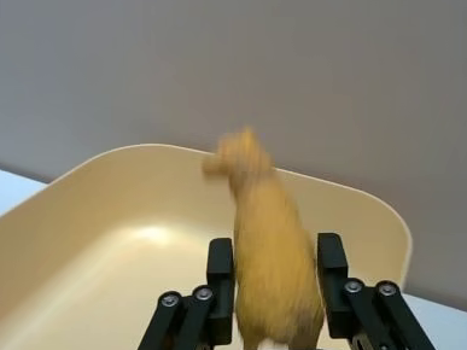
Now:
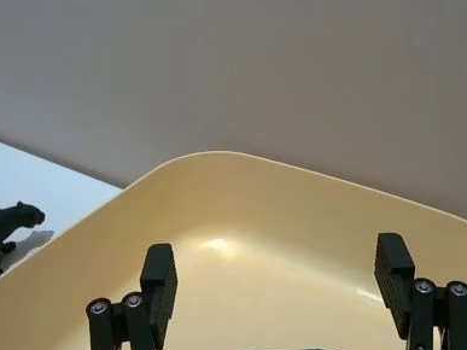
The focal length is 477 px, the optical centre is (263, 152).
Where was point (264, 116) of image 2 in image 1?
[186, 109]
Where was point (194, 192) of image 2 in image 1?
[125, 184]
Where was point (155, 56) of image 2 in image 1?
[83, 57]
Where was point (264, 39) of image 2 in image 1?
[179, 37]
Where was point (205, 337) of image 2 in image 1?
[136, 316]
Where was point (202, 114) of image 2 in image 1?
[130, 110]
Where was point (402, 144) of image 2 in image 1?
[305, 126]
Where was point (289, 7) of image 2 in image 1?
[197, 7]
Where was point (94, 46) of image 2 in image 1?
[26, 51]
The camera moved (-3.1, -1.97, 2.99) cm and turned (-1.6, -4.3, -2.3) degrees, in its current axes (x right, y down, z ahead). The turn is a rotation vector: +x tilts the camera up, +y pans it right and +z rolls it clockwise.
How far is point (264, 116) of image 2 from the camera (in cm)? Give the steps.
Same point in image 1: (186, 109)
Lens distortion: small
Without the rotation = (186, 109) rotated by (1.6, 4.3, 2.3) degrees = (224, 94)
Parallax in x = 224 - 264 = -40 px
Pixels from centre = 224 - 263 = -39 px
Depth = (focal length × move right - pixels from centre × move ahead) / parallax = (477 × (-3.1) - (-39) × 2.99) / (-40) = (-1478.7 - (-116.61)) / (-40) = -1362.09 / (-40) = 34.1 cm
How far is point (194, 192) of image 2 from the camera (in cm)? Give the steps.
Same point in image 1: (125, 184)
Lens distortion: small
Without the rotation = (125, 184) rotated by (1.6, 4.3, 2.3) degrees = (162, 165)
Parallax in x = 162 - 194 = -32 px
Pixels from centre = 162 - 263 = -101 px
Depth = (focal length × move right - pixels from centre × move ahead) / parallax = (477 × (-3.1) - (-101) × 2.99) / (-32) = (-1478.7 - (-301.99)) / (-32) = -1176.71 / (-32) = 36.8 cm
